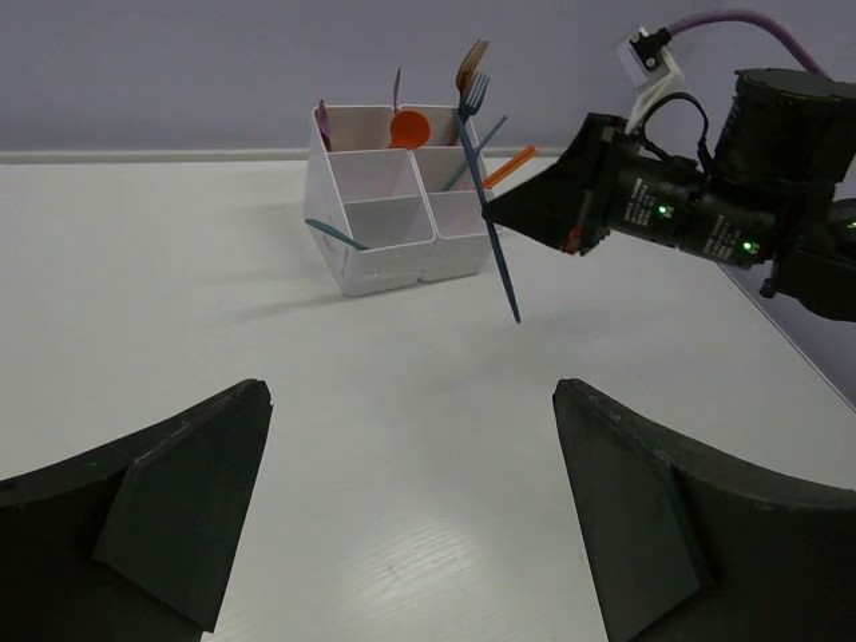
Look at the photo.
what depth is the orange stick at pixel <512, 166> at
A) 0.596 m
B) 0.296 m
Answer: A)
Not the length, the width: how wide is the orange spoon at pixel <408, 127>?
A) 0.041 m
B) 0.022 m
C) 0.077 m
Answer: A)
how far apart the orange spoon at pixel <408, 127> and the orange stick at pixel <512, 166>
A) 0.254 m
B) 0.495 m
C) 0.130 m
Answer: C)
